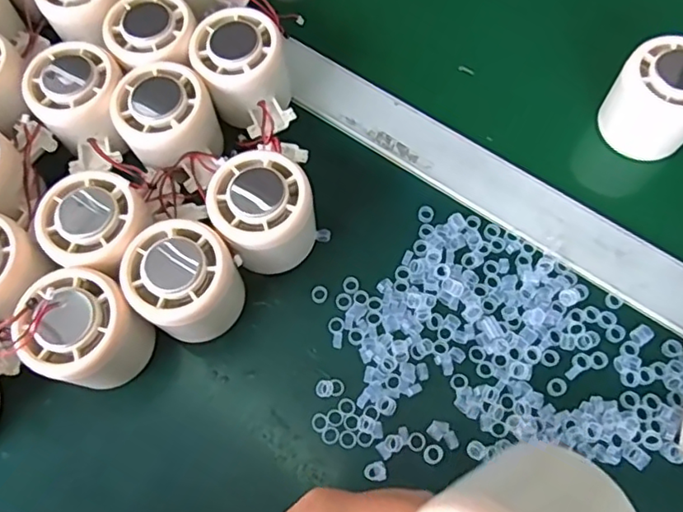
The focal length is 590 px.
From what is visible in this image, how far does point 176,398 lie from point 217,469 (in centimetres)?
4.6

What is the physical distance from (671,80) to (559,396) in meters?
0.19

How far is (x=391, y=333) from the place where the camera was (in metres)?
0.34

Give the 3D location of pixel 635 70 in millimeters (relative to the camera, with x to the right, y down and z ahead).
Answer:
(171, -108, 344)

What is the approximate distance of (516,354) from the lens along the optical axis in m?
0.33

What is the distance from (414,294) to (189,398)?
0.463 feet

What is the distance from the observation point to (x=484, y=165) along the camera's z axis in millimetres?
378

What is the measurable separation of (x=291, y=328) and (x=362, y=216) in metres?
0.08

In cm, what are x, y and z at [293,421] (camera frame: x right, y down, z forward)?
(-2.6, 9.1, 32.3)

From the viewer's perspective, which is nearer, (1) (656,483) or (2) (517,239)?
(1) (656,483)

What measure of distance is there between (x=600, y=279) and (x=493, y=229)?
0.222ft

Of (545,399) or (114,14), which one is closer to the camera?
(545,399)

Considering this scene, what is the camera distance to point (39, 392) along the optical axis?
1.085 feet

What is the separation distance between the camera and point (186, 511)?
0.32 meters

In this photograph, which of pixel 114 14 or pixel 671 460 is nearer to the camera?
pixel 671 460

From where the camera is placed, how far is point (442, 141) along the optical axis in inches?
15.14

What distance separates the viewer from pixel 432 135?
0.39 metres

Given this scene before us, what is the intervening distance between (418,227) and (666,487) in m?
0.19

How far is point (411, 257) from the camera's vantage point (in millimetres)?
352

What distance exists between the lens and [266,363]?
337 mm

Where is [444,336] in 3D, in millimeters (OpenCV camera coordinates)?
(58, 46, 336)
